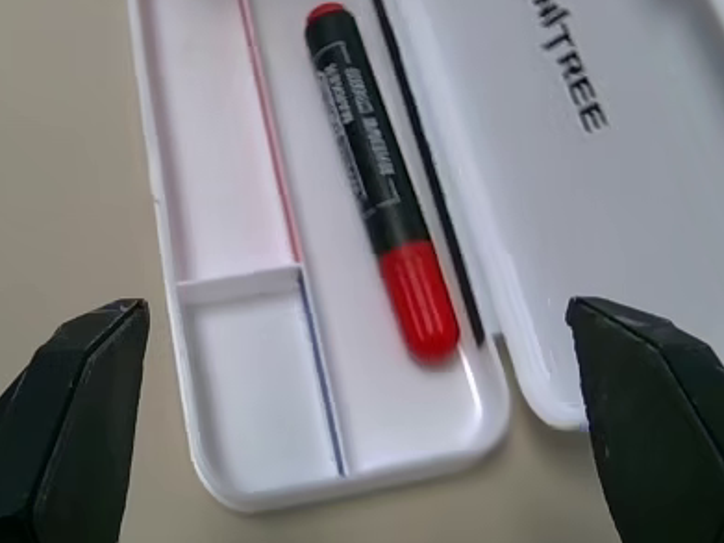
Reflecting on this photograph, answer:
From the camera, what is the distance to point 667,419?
0.095 metres

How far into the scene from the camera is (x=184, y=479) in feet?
0.636

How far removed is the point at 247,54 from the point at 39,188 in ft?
0.271

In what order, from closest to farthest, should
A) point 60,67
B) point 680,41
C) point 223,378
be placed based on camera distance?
point 680,41 → point 223,378 → point 60,67

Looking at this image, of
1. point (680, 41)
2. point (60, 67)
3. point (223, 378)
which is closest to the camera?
point (680, 41)

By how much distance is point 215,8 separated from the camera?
0.256 m

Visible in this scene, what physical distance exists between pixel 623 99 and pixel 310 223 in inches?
3.69

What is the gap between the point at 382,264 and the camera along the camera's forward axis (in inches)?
8.59

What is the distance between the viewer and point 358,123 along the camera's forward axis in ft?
0.757

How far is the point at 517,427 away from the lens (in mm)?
214

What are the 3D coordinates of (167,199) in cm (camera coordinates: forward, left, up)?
(22.3, 6.0, 2.2)

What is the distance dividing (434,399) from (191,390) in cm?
6.8

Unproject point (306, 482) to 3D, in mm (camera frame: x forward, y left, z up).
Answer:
(193, 15, -56)

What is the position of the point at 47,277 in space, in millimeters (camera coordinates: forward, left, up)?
(211, 94, -2)

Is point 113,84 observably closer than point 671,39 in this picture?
No

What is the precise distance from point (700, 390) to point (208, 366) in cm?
14.1

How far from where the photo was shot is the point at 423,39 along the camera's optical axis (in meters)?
0.247

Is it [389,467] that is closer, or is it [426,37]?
[389,467]

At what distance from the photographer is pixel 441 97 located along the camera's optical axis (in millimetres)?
239

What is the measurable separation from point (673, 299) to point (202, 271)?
125 millimetres

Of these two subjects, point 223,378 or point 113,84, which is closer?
point 223,378

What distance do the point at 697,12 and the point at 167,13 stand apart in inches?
6.66

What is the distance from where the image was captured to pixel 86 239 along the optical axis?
0.217 metres
